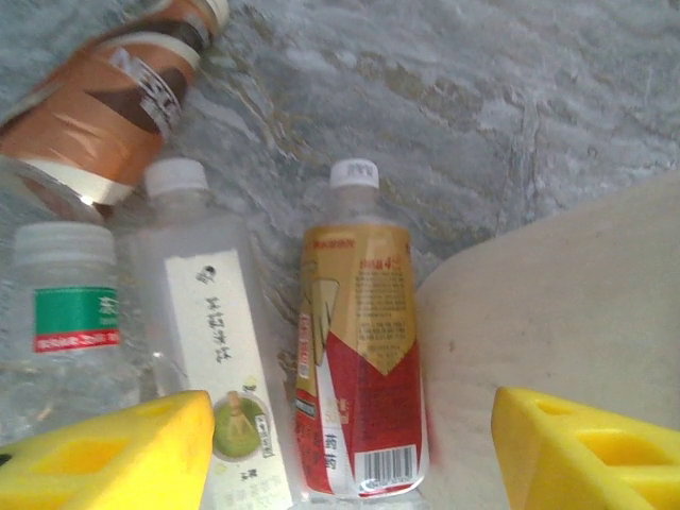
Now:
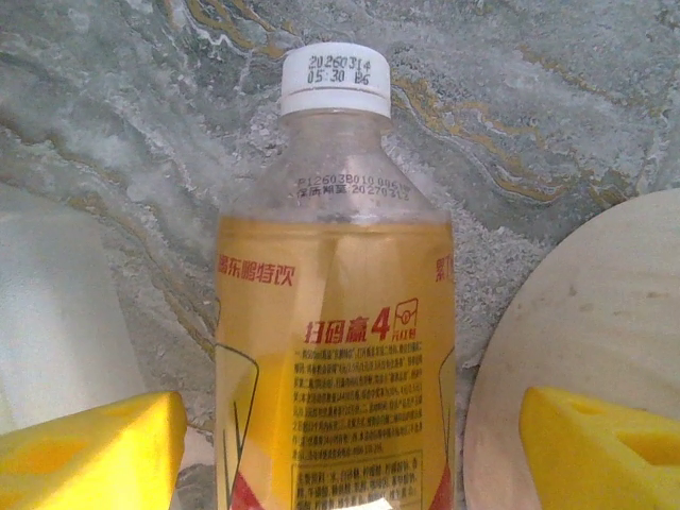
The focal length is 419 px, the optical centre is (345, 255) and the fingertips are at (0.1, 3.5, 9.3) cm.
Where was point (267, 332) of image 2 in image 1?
[342, 267]
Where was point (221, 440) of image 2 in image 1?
[318, 322]
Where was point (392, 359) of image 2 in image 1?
[392, 278]
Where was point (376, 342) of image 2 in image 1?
[386, 270]
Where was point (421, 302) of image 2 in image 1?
[401, 257]
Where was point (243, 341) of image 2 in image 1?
[330, 273]
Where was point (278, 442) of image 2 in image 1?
[350, 311]
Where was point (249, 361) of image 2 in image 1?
[333, 281]
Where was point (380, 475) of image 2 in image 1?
[391, 327]
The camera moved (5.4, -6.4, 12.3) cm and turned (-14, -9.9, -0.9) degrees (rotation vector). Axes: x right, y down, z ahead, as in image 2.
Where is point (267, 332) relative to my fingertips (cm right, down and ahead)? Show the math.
Match in image 1: (342, 267)
Lens distortion: small
Corrected for the turn = (342, 267) rotated by (14, 9.9, 0.9) degrees = (417, 163)
Disparity in y = 163 - 332 = -169 px
Pixels from centre = 163 - 255 = -92 px
Depth = (focal length · move down - pixels from centre · move ahead) / disparity = (419 · (-6.4) - (-92) · 12.3) / (-169) = (-2681.6 - (-1131.6)) / (-169) = -1550 / (-169) = 9.2 cm
Right of the camera = (x - centre x) · depth / focal length = (267 - 345) · 9.2 / 419 = -1.7 cm
Down from the camera = (y - centre y) · depth / focal length = (332 - 255) · 9.2 / 419 = 1.7 cm
Offset = (right, down, depth) - fingertips = (-1.7, 1.7, 9.2) - (0.1, 3.5, 9.3) = (-1.8, -1.8, -0.1) cm
Would the fingertips close on that exact spot? maybe
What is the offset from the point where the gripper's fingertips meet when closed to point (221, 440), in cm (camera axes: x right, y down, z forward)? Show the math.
Match in image 1: (318, 322)
Lens distortion: small
Corrected for the turn = (318, 322) rotated by (14, 9.9, 0.9) degrees = (391, 219)
Disparity in y = 219 - 440 = -221 px
Pixels from centre = 219 - 255 = -36 px
Depth = (focal length · move down - pixels from centre · move ahead) / disparity = (419 · (-6.4) - (-36) · 12.3) / (-221) = (-2681.6 - (-442.8)) / (-221) = -2238.8 / (-221) = 10.1 cm
Right of the camera = (x - centre x) · depth / focal length = (221 - 345) · 10.1 / 419 = -3.0 cm
Down from the camera = (y - centre y) · depth / focal length = (440 - 255) · 10.1 / 419 = 4.5 cm
Offset = (right, down, depth) - fingertips = (-3.0, 4.5, 10.1) - (0.1, 3.5, 9.3) = (-3.1, 1.0, 0.8) cm
Would the fingertips close on that exact spot? maybe
